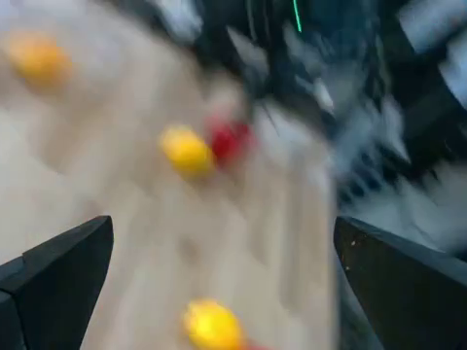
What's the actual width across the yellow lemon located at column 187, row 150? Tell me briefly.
Somewhere near 62mm.
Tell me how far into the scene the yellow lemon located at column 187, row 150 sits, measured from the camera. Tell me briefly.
Estimated at 466mm.
